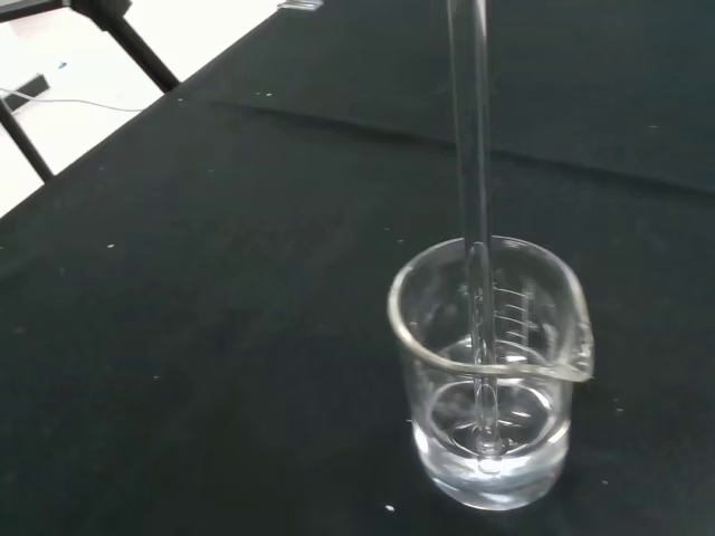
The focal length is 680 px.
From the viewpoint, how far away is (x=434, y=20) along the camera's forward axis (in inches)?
24.54

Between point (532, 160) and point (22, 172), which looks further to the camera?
point (22, 172)

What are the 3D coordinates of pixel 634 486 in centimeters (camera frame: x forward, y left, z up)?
(28.5, -11.3, -9.0)

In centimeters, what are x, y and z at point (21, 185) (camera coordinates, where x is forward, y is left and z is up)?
(179.9, 88.5, 21.8)

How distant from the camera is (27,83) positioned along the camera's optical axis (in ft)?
7.055

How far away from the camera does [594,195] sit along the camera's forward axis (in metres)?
0.419

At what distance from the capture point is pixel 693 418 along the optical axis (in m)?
0.303

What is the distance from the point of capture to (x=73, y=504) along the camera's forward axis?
317 mm

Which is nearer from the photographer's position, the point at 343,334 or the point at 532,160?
the point at 343,334

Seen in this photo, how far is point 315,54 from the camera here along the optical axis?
61.0 centimetres

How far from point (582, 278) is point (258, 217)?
0.208 m

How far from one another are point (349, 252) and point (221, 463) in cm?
14.9

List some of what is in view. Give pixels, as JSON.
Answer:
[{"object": "small clear glass beaker", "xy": [488, 373]}, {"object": "thin glass rod", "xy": [475, 212]}]

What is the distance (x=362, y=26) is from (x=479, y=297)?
431mm

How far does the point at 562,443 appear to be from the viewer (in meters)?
0.273

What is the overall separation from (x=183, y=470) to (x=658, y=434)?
0.703 ft

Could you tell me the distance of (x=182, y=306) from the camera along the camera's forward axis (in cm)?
40.1

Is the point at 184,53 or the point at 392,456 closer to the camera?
the point at 392,456
